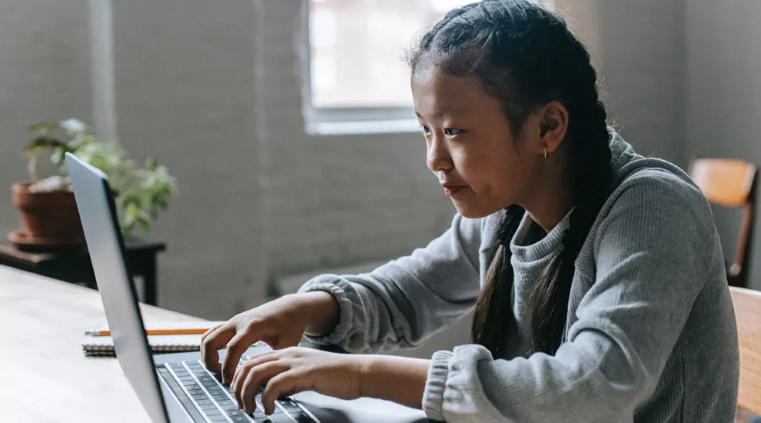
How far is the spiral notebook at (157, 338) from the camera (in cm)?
109.3
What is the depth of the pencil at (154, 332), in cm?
112.2
